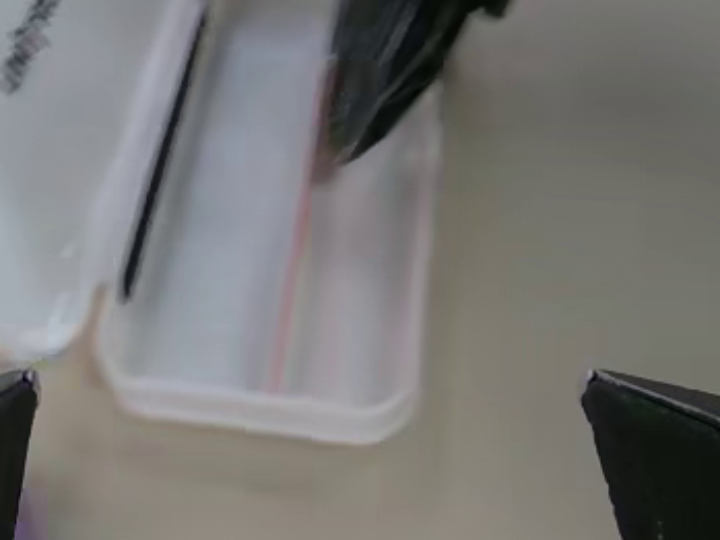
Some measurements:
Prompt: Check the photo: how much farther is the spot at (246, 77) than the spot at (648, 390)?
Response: 18.6 cm.

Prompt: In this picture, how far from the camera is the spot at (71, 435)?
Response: About 20.1 cm.

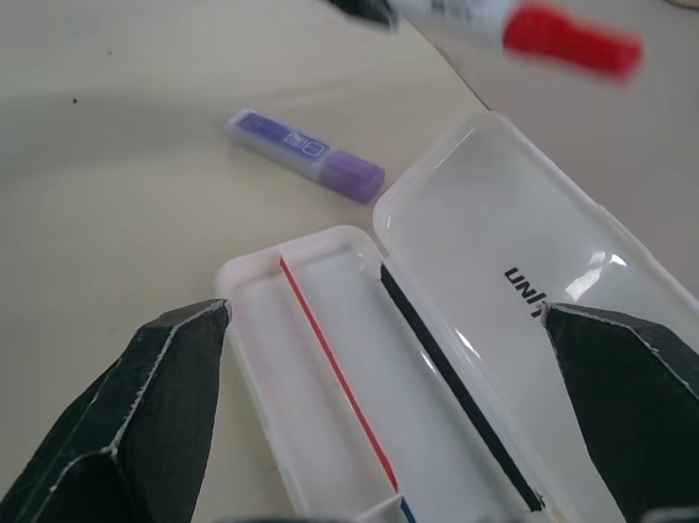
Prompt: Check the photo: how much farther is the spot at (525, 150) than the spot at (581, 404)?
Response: 12.9 cm.

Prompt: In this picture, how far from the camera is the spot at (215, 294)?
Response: About 24.8 cm.

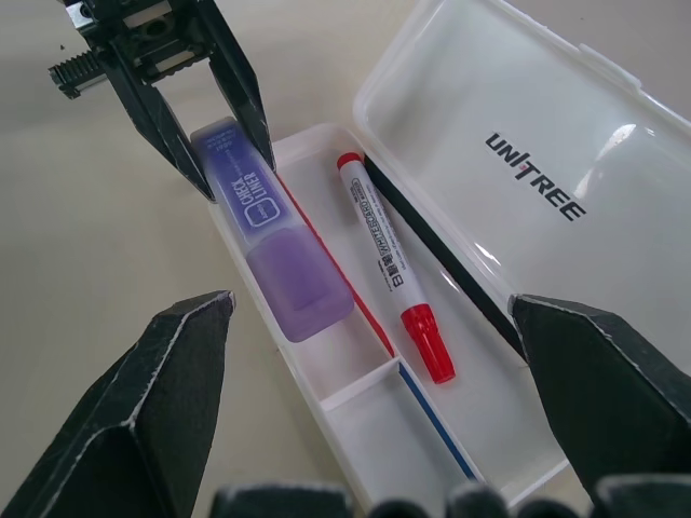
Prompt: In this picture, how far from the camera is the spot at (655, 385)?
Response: About 6.1 cm.

